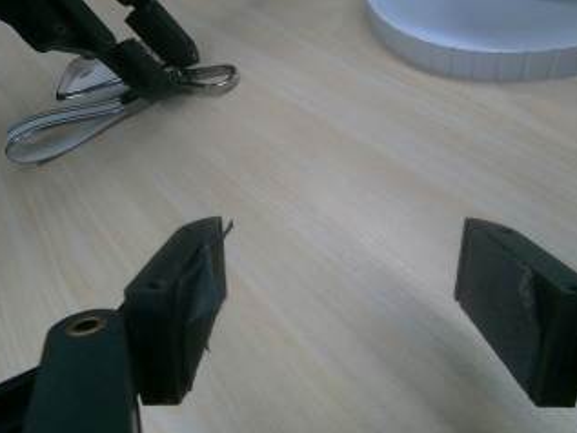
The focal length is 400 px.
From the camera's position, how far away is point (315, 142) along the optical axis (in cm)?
18.8

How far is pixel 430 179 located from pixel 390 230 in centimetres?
2.8

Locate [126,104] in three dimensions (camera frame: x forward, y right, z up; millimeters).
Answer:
(243, -98, 68)

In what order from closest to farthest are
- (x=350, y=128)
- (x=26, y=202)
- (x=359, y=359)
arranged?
(x=359, y=359) → (x=350, y=128) → (x=26, y=202)

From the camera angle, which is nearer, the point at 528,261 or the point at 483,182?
the point at 528,261

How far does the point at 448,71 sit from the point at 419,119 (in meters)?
0.030

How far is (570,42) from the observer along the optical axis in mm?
156

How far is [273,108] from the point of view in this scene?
0.689ft

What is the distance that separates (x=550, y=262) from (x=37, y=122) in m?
0.269

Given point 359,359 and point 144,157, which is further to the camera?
point 144,157

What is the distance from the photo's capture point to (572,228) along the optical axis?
13.2 cm

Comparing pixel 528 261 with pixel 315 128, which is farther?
pixel 315 128

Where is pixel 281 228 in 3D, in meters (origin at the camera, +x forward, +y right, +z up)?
(0.170, -0.003, -0.005)

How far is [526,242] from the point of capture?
0.263ft

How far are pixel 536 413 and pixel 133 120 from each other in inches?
9.52

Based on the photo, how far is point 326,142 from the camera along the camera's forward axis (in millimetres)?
186

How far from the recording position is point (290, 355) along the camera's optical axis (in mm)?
141

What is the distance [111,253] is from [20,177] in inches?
4.27

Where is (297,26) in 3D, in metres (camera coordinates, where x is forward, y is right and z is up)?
(0.241, 0.006, 0.116)

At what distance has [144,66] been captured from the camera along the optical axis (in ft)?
0.725

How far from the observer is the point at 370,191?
16.5 centimetres

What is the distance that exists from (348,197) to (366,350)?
6.3 cm

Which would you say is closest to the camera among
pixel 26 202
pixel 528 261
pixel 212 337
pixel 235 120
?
pixel 528 261
